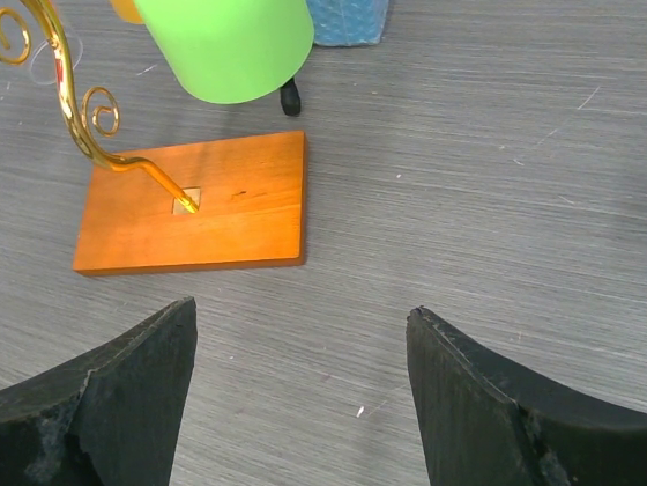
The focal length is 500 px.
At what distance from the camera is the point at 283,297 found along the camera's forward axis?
408 mm

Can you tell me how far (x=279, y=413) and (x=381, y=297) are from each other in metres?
0.118

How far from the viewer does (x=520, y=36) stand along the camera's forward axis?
0.458m

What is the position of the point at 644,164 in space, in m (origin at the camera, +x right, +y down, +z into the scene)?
(0.245, -0.059, 0.389)

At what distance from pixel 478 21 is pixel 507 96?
90mm

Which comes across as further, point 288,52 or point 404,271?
point 404,271

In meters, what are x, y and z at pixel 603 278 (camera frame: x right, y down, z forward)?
(0.201, 0.026, 0.364)

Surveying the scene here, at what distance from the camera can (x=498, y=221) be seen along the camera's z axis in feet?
1.298

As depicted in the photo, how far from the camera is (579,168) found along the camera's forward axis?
1.309 feet

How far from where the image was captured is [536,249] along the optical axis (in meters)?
0.381

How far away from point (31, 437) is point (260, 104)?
1.507ft

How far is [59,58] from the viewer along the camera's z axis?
0.285 metres

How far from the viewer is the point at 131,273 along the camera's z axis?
17.47 inches

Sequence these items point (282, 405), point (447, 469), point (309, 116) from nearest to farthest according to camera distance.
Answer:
point (447, 469) < point (282, 405) < point (309, 116)

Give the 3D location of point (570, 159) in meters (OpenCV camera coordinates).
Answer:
(0.195, -0.066, 0.403)

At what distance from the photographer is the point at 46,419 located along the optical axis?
65 millimetres

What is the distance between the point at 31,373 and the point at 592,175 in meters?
0.500

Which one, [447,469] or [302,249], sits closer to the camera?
[447,469]

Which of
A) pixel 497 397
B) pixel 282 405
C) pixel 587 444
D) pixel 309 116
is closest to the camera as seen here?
pixel 587 444

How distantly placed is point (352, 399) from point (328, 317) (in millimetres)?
66

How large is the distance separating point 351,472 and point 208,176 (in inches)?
10.69

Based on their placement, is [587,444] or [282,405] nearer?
[587,444]

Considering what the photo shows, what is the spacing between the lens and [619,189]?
386mm
